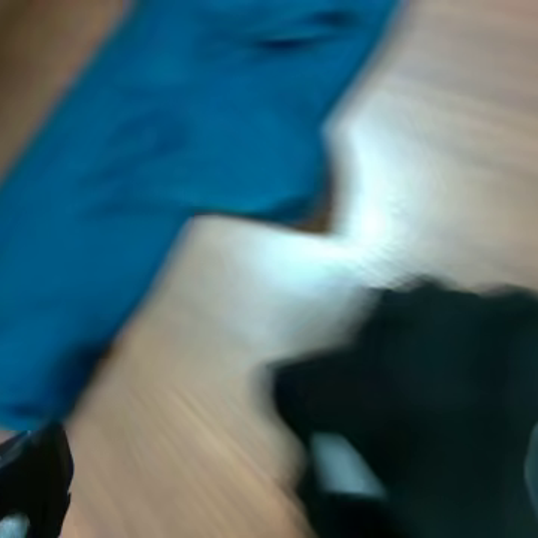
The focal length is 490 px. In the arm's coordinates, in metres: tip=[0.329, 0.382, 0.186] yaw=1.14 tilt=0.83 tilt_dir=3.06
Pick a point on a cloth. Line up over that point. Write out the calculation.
Cloth: at (465, 366)
Spot straight below the gripper: (432, 440)
Gap right in the image ≈ 0.021 m
Gap up in the image ≈ 0.038 m
Image right, in the arm's axes = (cos(yaw), sin(yaw)) = (cos(1.14), sin(1.14)) = (0.418, 0.909)
Image up, in the arm's axes = (-sin(yaw), cos(yaw)) = (-0.909, 0.418)
Move = gap right * image right + gap up * image up = 0.021 * (0.418, 0.909) + 0.038 * (-0.909, 0.418) = (-0.026, 0.035) m
Goal = tip + move = (0.329, 0.382) + (-0.026, 0.035) = (0.303, 0.417) m
Length of the move = sqrt((-0.026)^2 + 0.035^2) = 0.044 m
Lined up before moving (within 0.02 m)? 0.044 >= 0.02, so no
